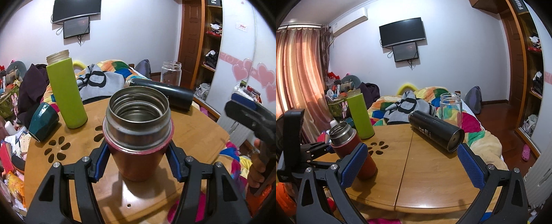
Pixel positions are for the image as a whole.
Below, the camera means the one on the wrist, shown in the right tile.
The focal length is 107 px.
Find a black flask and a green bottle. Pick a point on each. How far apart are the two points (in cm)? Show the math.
Black flask: at (436, 131), depth ≈ 25.6 cm
Green bottle: at (360, 115), depth ≈ 33.8 cm
Gap across the image ≈ 23.9 cm
Depth gap = 33.8 − 25.6 = 8.2 cm
Distance = √(gap across the image² + depth gap²) = √(23.9² + 8.2²) = 25.3 cm
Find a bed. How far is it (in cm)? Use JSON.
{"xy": [435, 92], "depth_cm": 95.3}
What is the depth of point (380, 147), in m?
0.306
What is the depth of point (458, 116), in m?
0.286
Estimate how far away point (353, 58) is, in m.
1.654
